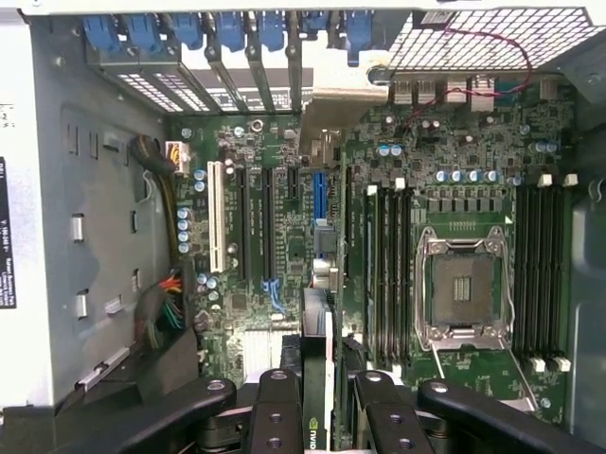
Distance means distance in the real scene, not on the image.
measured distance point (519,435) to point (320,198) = 22.9 cm.
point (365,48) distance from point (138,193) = 17.0 cm.
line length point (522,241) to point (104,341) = 30.7 cm.
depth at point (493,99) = 29.1 cm.
